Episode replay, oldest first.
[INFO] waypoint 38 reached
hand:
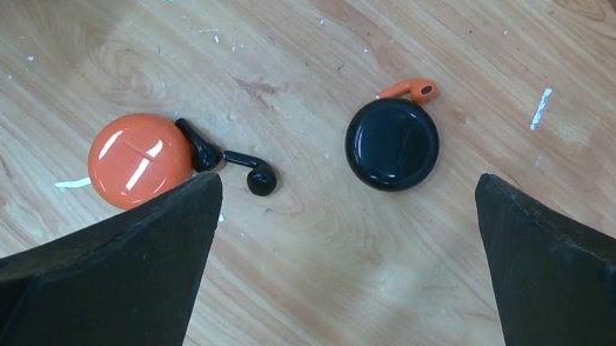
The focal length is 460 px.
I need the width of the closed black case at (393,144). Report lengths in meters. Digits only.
0.048
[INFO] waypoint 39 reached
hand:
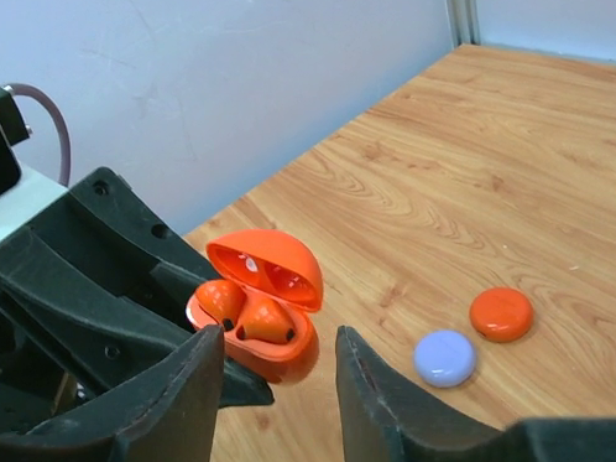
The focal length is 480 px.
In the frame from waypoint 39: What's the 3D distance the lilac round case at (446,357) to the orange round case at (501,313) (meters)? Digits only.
0.059
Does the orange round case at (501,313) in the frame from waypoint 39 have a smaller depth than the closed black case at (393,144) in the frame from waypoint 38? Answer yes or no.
no
